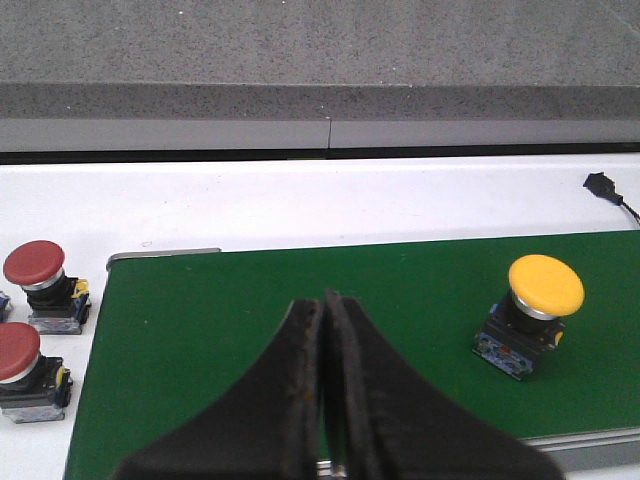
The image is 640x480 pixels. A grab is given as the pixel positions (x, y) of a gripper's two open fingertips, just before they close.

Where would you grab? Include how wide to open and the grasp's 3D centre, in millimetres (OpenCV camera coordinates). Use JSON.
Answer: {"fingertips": [[471, 266], [598, 356]], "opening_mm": 81, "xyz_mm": [121, 52, 284]}

